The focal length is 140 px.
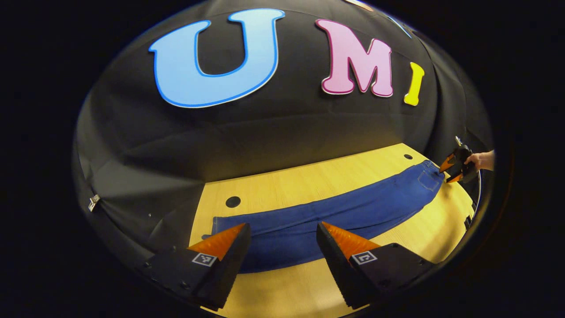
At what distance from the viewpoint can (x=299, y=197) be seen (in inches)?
16.73

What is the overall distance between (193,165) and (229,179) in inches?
6.30

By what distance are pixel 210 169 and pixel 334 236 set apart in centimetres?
43.7

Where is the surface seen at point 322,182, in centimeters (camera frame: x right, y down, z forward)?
(14.0, 7.8, 46.8)

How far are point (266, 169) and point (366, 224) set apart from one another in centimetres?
38.7

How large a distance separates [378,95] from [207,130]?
1.881ft

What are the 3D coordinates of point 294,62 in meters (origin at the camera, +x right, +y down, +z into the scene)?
(0.030, -0.272, 0.257)

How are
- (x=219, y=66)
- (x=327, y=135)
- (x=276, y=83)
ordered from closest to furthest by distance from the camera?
(x=219, y=66)
(x=276, y=83)
(x=327, y=135)

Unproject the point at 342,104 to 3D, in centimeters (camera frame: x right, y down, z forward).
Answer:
(18.8, -20.1, 37.4)

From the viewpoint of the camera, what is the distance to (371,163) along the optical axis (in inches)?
20.31

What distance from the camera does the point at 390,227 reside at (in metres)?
0.262

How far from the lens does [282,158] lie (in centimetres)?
48.5

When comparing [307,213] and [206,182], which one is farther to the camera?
[206,182]

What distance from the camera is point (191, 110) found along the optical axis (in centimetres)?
26.7

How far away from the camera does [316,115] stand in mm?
380

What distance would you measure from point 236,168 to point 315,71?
41.5 centimetres

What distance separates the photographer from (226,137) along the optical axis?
361mm

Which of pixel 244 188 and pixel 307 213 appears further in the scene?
pixel 244 188

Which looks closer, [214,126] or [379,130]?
[214,126]

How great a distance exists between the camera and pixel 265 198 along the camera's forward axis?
1.421ft

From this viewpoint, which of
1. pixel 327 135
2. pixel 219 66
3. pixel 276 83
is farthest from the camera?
pixel 327 135

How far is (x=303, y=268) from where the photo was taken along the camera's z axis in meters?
0.226

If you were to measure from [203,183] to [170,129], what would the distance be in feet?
0.923
